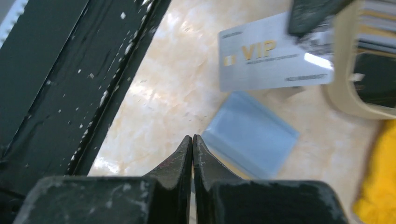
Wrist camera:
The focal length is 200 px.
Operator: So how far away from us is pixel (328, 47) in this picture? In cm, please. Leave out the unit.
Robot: 12.9
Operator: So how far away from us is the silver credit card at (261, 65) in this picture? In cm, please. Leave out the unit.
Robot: 15.5
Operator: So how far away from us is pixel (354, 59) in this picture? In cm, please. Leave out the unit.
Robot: 22.1
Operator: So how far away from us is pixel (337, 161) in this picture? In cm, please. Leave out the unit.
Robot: 25.4
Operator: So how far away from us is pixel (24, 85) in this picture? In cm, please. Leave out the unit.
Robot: 20.9
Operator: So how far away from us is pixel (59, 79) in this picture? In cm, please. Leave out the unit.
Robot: 21.7
